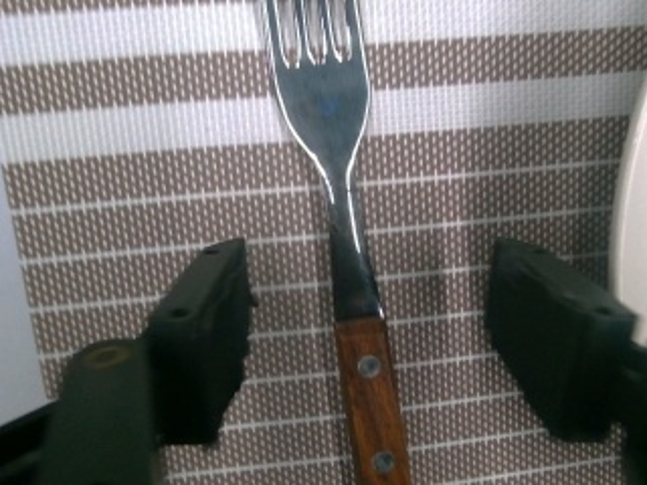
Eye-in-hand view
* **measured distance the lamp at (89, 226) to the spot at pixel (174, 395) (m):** Not in this picture.
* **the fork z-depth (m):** 0.112
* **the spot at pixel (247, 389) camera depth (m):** 0.121
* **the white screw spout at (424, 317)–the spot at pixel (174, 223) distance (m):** No white screw spout in view.
